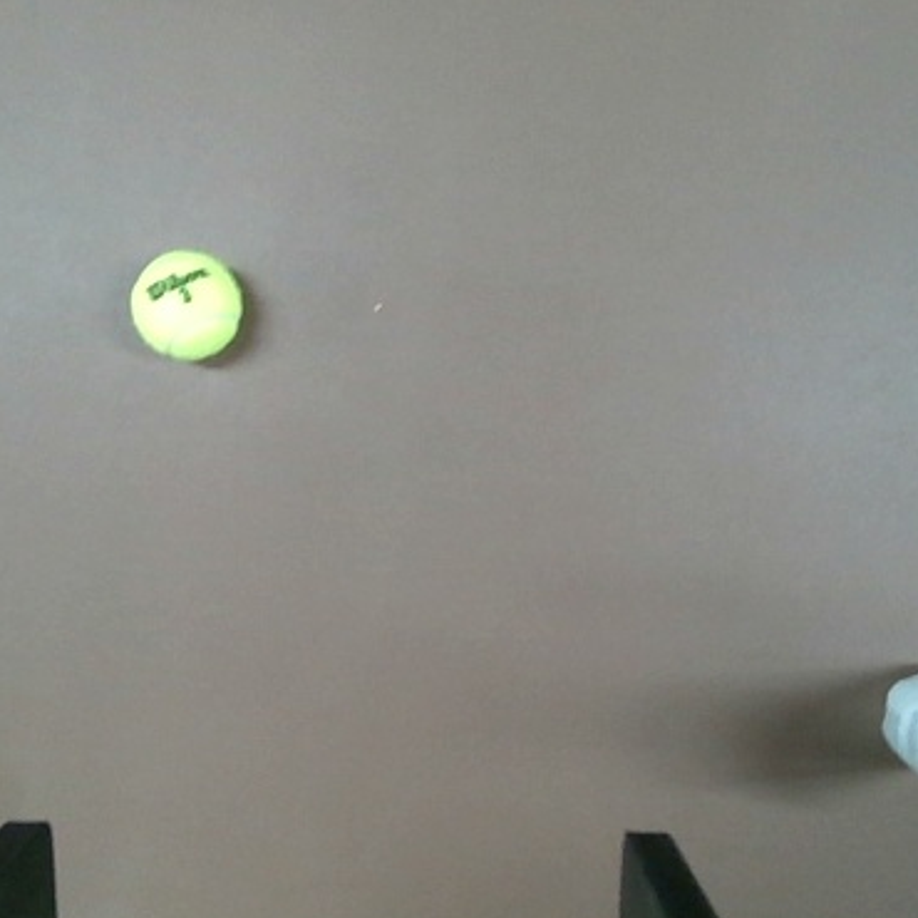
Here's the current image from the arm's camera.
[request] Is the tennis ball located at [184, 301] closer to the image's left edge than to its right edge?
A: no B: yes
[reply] B
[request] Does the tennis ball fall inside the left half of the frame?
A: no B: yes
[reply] B
